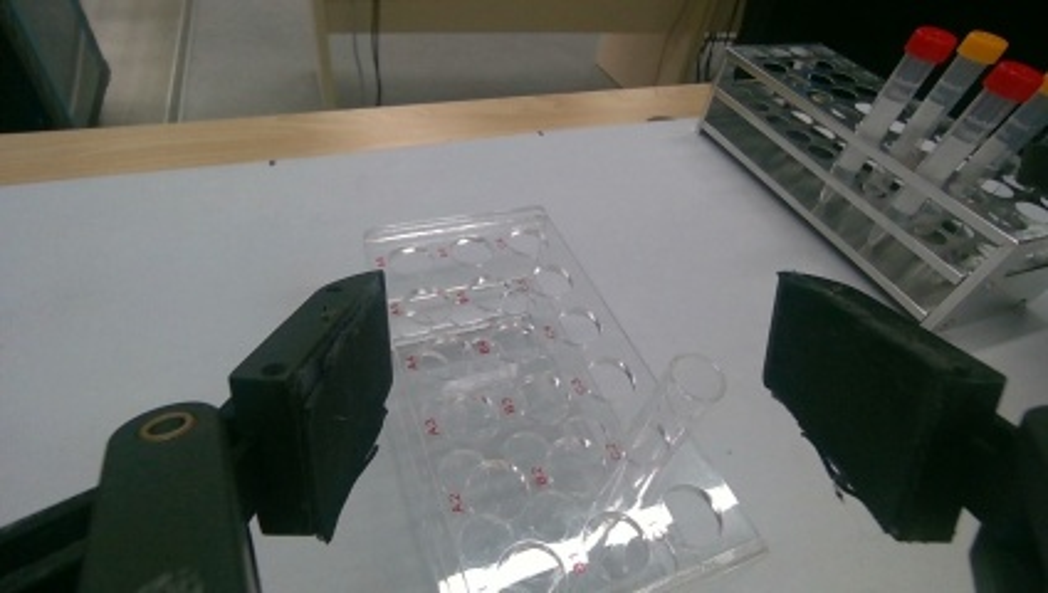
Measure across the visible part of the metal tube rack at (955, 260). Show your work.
Real size ≈ 25.9 cm
Opposite edges: (739, 45), (1030, 298)
Size in the image = sqrt((1030 - 739)^2 + (298 - 45)^2) = 386 px
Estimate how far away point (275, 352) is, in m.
0.070
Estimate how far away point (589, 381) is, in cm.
17.8
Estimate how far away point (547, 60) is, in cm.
225.5
